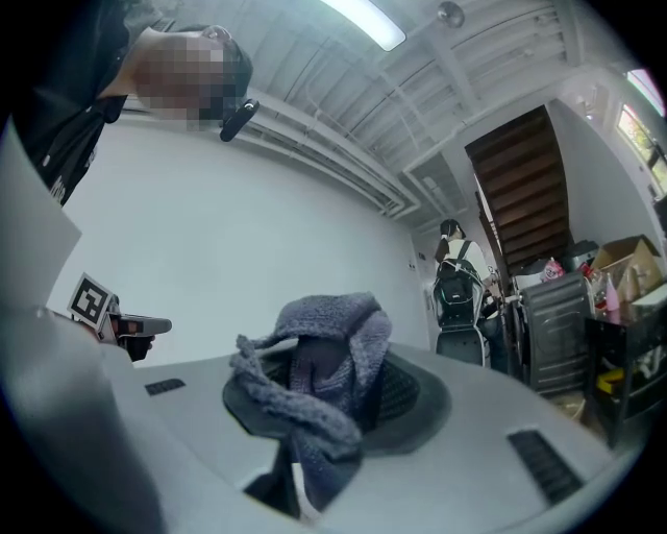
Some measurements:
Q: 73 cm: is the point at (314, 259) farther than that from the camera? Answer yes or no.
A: Yes
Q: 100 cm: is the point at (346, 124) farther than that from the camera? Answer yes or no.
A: Yes
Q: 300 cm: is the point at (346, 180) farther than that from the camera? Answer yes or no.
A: No
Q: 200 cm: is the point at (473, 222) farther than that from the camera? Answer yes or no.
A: Yes
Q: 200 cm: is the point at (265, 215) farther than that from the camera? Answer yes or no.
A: No
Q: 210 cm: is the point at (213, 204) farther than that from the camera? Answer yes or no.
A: No
